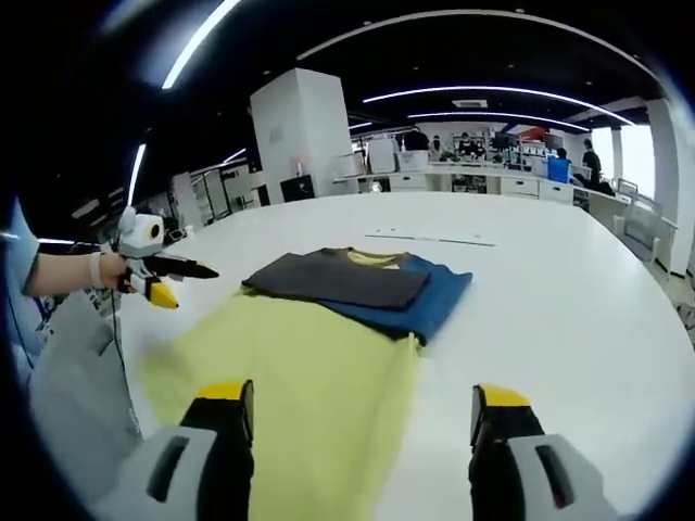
further back: the point at (527, 151) or the point at (383, 306): The point at (527, 151)
the point at (321, 96) depth value: 94.9 inches
the point at (178, 236) depth (from camera): 144.4 inches
